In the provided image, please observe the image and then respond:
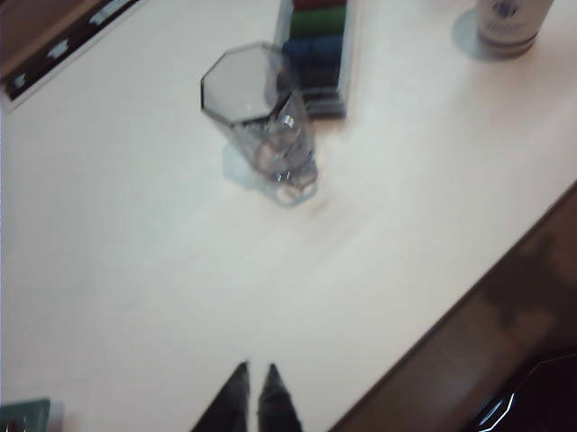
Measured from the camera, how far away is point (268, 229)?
0.373 m

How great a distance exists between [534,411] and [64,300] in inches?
33.30

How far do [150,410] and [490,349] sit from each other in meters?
0.899

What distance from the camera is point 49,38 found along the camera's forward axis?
0.591 meters

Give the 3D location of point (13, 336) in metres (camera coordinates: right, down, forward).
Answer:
(-0.271, 0.114, 0.392)

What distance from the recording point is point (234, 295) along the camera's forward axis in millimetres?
354

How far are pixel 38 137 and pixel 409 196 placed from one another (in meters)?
0.446

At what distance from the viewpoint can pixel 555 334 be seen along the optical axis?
969 millimetres

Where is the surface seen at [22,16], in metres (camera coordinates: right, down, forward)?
(-0.380, -0.279, 0.566)

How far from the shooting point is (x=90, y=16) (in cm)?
58.4

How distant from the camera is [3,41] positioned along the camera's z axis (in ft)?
1.867

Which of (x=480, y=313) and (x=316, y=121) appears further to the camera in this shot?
(x=480, y=313)

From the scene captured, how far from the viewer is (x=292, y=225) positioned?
0.369m

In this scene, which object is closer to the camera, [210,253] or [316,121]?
[210,253]

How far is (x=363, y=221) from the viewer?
353mm

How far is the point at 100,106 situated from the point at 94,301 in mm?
246

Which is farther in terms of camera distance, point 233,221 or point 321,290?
point 233,221

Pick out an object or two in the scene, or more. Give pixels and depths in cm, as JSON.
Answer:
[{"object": "paper cup", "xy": [509, 22], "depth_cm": 35.1}]
